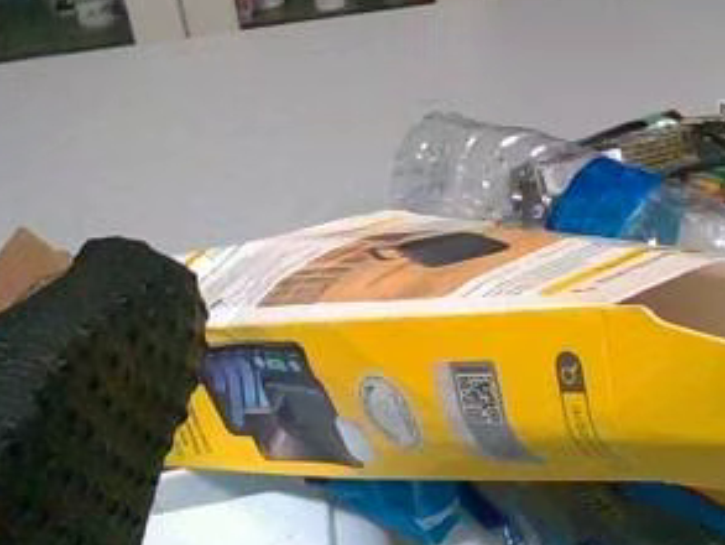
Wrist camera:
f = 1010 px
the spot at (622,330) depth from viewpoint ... 12.5 centimetres
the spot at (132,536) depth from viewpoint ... 8.8 centimetres
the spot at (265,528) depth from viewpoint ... 20.6 centimetres
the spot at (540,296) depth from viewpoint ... 14.1 centimetres
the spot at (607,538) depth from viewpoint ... 17.5 centimetres
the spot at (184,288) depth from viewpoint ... 9.9 centimetres
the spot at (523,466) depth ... 15.0 centimetres
